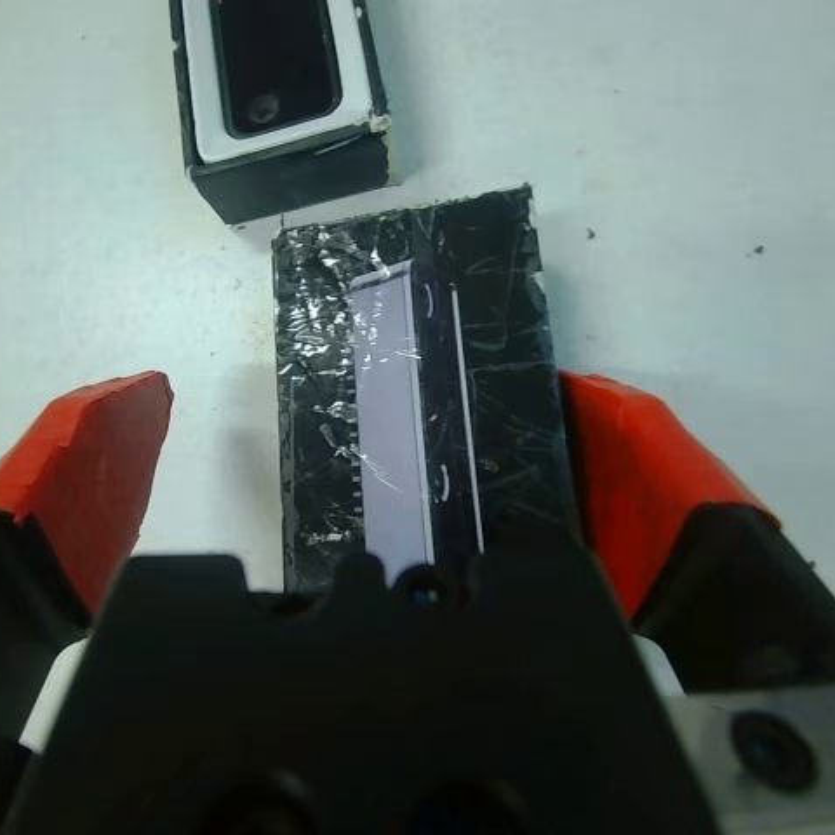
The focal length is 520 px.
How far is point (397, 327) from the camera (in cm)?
10.2
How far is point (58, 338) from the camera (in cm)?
14.9
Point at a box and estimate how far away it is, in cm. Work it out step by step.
Position in the image: (423, 435)
Edge pixels: (281, 412), (555, 374)
Size in pixels = sqrt((555 - 281)^2 + (412 - 374)^2) = 277 px
Actual size: about 5.3 cm
Depth = focal length * actual size / size in pixels = 520 * 5.3 / 277 = 9.9 cm
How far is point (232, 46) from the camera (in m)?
0.12
